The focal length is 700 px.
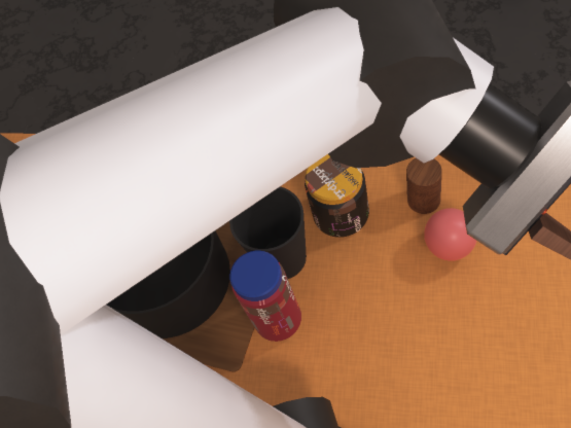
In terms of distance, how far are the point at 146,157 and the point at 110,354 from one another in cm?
9.4

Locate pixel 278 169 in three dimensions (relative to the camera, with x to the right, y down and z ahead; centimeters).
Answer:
(-0.3, -2.2, 35.1)

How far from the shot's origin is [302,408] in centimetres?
68.3

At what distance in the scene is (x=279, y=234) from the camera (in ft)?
3.061

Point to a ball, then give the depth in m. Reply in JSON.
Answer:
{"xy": [449, 235], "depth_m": 0.839}

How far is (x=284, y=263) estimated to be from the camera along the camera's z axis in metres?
0.861

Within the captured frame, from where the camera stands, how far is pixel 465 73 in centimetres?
40.5

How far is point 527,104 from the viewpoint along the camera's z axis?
1884mm

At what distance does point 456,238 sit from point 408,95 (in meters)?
0.461

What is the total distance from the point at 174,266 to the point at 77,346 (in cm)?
65.0

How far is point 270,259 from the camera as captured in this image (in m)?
0.769

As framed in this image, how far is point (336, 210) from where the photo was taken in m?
0.864

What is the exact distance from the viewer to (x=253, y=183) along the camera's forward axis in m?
0.339

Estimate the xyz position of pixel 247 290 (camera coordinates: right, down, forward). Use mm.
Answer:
(-40, 82, 756)

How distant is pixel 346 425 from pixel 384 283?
0.603 ft

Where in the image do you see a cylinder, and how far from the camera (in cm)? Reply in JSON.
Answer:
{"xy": [424, 185], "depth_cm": 86.5}

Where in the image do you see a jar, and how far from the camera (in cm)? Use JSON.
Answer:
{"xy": [265, 295], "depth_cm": 75.6}
